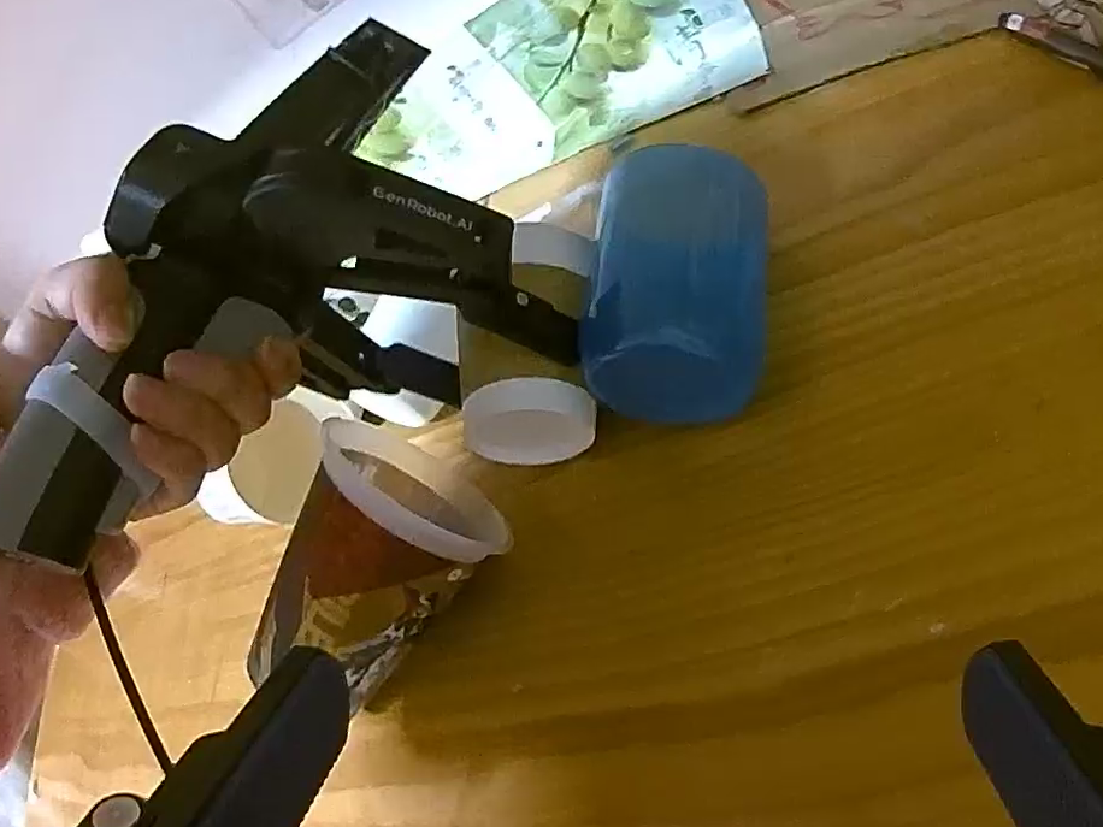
> Sliding a ruler held flat across the picture from its bottom edge upward, which of the paper cup at x=269, y=479 or the blue cup at x=677, y=317 does the ruler reach first?
The paper cup.
> Turn the picture upside down. Is the blue cup at x=677, y=317 now to the left or right of the paper cup at x=269, y=479?
Left.
> In a depth map coloured red for near and blue for far, would the paper cup at x=269, y=479 be bluer than the blue cup at x=677, y=317?
Yes.
> Would pulling the paper cup at x=269, y=479 to the left bring it closer to the centre of the photo?
No.
